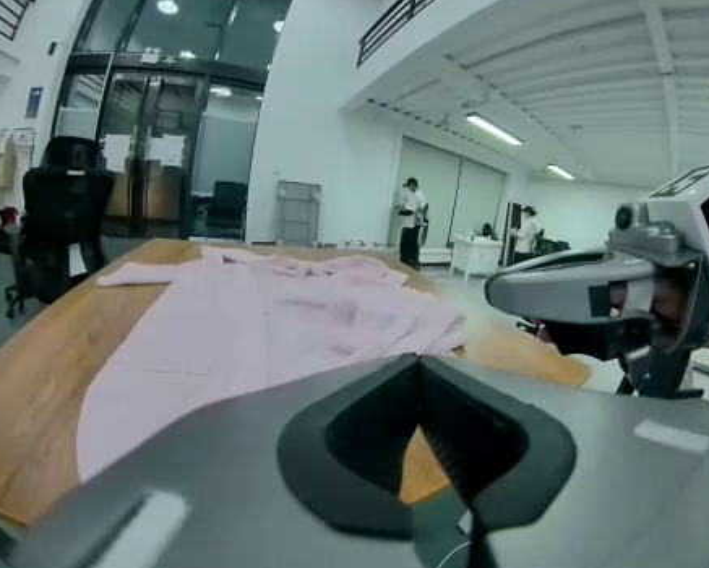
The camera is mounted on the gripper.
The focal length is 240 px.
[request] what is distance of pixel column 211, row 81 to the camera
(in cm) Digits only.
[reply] 286.2
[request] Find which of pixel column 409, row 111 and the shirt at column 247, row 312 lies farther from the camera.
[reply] pixel column 409, row 111
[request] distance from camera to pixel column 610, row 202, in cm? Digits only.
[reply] 338.4
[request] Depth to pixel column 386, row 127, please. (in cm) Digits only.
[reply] 369.9
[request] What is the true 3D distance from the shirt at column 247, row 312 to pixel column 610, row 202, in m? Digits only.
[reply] 6.757
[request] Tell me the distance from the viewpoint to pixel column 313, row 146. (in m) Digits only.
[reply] 3.475
